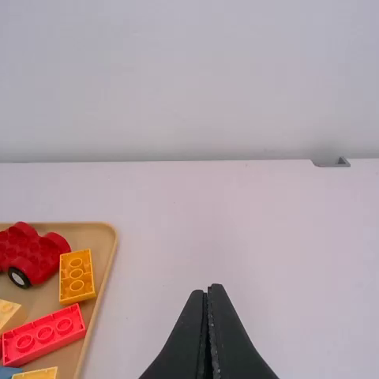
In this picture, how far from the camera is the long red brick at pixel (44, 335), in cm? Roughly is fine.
27 centimeters or so.
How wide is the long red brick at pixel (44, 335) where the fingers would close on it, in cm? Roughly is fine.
About 3 centimeters, judging by the image.
